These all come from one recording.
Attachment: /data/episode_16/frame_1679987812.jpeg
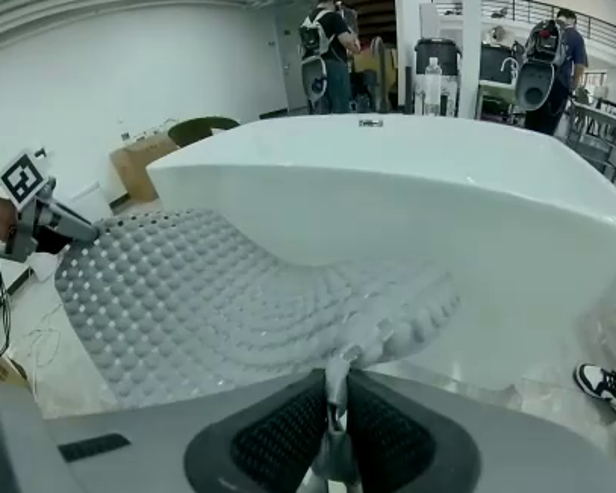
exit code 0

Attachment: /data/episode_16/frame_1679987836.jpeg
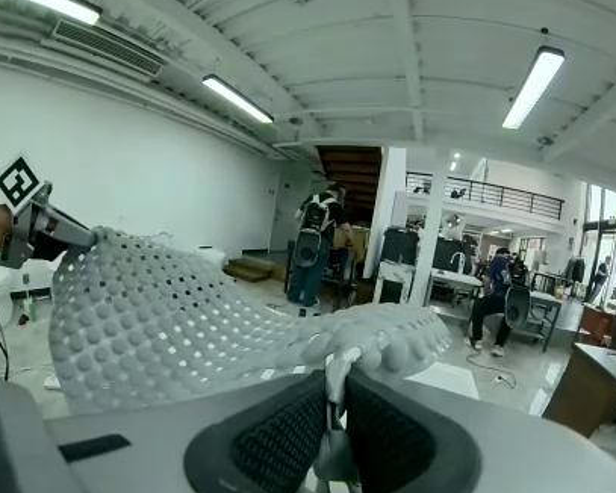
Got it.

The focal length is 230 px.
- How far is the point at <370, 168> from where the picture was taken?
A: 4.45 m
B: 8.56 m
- A
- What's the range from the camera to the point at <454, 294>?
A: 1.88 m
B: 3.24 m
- B
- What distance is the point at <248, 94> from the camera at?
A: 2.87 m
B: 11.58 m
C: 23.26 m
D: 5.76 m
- A
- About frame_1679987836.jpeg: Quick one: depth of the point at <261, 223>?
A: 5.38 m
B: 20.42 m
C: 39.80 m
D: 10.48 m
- A
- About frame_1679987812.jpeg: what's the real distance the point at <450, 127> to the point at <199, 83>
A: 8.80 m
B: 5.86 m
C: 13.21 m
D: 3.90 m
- D
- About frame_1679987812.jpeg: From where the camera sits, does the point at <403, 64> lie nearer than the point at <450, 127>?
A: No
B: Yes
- A
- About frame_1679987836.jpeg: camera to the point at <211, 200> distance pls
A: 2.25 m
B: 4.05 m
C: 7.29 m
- B
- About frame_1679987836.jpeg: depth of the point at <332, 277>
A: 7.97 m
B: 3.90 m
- B
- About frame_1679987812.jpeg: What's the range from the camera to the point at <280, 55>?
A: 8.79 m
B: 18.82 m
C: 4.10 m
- C
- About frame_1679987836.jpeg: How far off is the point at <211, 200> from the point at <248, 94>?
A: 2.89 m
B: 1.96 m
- B
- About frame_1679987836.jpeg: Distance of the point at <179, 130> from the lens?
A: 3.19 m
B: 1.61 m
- A
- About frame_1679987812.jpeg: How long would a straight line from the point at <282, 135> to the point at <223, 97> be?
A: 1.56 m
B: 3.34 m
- B
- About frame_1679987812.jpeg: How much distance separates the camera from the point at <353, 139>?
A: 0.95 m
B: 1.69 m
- A
